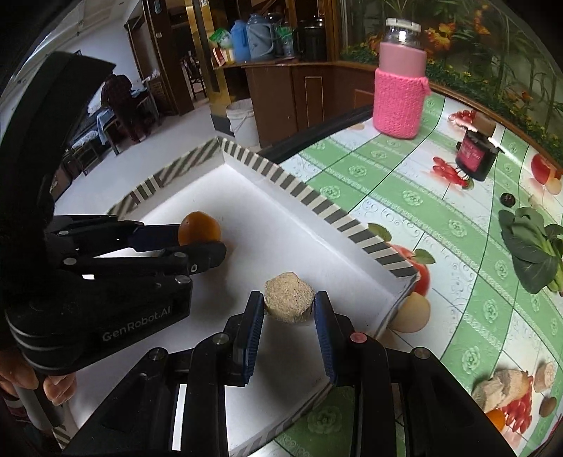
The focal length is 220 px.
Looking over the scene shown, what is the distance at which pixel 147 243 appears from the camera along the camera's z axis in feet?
0.43

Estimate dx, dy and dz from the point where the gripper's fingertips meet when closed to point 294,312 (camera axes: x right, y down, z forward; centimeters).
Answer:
(0.3, 0.4, -0.9)

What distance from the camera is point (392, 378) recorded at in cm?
6.1

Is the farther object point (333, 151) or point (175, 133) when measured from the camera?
point (175, 133)

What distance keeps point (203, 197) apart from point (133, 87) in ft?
15.23

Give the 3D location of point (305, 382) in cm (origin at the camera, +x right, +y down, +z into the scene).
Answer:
(1.1, 8.5, 11.1)

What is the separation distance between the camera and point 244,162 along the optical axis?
198 mm

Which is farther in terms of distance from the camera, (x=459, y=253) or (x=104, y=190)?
(x=104, y=190)

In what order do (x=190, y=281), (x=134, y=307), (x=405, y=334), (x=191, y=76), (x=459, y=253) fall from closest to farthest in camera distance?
(x=134, y=307) → (x=190, y=281) → (x=405, y=334) → (x=459, y=253) → (x=191, y=76)

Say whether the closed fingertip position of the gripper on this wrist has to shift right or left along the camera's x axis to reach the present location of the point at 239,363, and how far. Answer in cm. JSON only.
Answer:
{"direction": "left", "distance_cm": 1.8}

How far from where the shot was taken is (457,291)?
0.13m

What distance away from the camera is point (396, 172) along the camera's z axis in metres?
0.22

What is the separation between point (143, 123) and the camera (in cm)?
241.6

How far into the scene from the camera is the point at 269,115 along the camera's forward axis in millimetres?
1332

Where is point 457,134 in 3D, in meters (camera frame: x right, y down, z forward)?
(0.316, -0.199, 0.269)

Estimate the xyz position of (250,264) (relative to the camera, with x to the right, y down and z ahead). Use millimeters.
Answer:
(-27, 17, 159)

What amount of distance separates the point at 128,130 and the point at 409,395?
3.70 meters

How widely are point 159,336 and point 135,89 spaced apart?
4.71 meters

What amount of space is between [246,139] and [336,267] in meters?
1.79

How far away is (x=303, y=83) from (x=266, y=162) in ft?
3.94

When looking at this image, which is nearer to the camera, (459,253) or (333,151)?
(459,253)

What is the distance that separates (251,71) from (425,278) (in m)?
1.53

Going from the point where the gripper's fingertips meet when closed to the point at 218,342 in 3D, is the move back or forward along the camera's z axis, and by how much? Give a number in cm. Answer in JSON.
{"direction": "back", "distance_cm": 5.8}

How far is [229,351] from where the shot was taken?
0.233ft

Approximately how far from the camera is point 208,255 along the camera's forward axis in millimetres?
134

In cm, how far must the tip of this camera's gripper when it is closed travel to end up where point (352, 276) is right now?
5.1

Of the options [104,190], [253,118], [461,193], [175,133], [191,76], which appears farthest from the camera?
[191,76]
